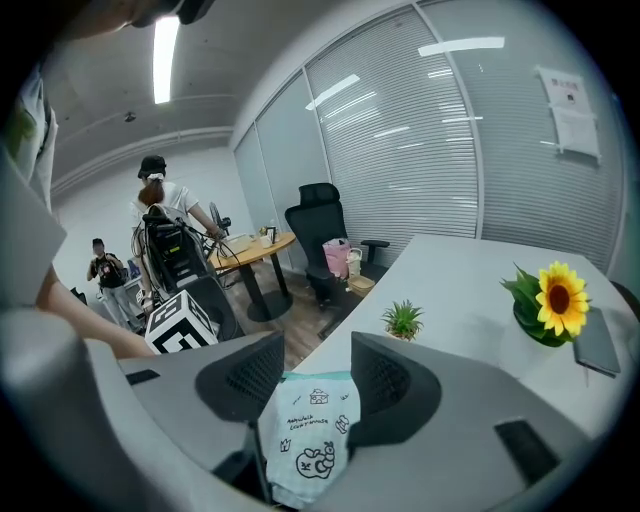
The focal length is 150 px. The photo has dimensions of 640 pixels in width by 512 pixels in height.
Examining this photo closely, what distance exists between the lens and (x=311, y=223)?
1105mm

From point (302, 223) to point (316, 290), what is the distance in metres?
0.483

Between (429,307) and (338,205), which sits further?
(338,205)

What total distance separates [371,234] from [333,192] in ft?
1.488

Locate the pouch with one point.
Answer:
[307,426]

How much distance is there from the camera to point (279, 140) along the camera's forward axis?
1427 mm

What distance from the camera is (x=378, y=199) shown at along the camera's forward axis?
1032mm

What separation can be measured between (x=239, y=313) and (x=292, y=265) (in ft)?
3.339

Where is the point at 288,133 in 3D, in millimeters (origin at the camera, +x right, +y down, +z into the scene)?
(-296, -1277, 1307)

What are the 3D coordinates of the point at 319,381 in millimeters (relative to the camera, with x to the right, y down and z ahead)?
(4, 203, 203)

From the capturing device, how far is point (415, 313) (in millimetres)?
208

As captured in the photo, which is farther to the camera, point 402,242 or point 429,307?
point 402,242

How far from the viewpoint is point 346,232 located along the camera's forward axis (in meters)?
1.274

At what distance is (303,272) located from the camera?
2.165 meters

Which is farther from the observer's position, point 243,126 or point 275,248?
point 243,126

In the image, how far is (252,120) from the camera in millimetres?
1529

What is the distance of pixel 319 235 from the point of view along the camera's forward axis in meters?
1.139

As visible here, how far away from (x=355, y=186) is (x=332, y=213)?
0.284 meters
